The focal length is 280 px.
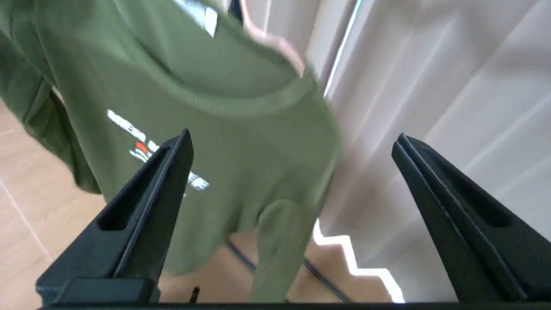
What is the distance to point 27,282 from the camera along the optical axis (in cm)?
90.0

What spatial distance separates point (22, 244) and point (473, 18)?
1.422 meters

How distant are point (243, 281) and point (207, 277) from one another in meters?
0.123

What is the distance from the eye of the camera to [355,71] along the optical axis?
0.654 meters

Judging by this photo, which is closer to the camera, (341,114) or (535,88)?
(535,88)

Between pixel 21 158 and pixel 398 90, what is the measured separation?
1426mm

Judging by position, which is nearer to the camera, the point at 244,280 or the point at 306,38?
the point at 306,38

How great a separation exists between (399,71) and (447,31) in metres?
0.115

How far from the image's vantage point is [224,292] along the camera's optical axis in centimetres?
94.2

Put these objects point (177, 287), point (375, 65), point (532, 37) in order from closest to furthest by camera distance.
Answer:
point (532, 37) → point (375, 65) → point (177, 287)

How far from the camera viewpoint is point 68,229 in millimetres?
1007

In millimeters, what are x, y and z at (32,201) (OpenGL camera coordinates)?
(-919, -180, -1047)

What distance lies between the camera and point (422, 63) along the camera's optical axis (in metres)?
0.558

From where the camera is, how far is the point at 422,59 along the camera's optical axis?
0.553 m

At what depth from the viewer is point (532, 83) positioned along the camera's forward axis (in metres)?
0.479

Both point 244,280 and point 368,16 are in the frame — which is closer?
point 368,16

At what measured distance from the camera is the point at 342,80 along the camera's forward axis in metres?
0.688

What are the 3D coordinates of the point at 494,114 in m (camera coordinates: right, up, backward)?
(0.437, 0.080, -0.543)

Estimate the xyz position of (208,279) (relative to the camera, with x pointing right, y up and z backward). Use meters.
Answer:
(-0.224, -0.432, -0.960)

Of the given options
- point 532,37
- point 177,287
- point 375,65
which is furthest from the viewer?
point 177,287

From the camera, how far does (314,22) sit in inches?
24.33

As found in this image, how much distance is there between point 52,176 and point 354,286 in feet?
4.108

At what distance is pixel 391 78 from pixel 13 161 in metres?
1.437
